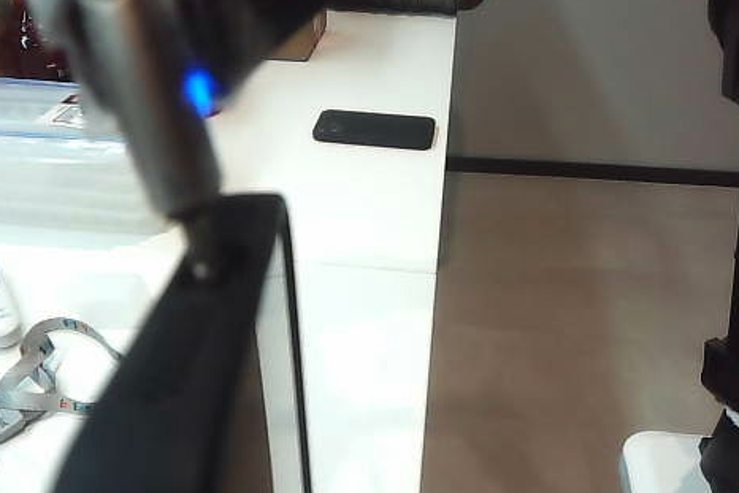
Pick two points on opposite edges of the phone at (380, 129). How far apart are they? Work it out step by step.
True size ≈ 16.5 cm
Endpoints: (317, 124), (433, 134)
Size in pixels = √((433 - 317)² + (134 - 124)²) = 116 px
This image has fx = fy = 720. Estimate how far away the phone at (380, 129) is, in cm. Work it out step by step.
Distance from the camera = focal length · true size / size in pixels = 720 · 16.5 / 116 = 102.4 cm
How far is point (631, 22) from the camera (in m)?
2.095
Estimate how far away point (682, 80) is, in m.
2.180
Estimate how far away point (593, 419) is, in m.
1.620
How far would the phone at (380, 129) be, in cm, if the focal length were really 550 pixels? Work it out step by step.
Distance from the camera = focal length · true size / size in pixels = 550 · 16.5 / 116 = 78.2 cm
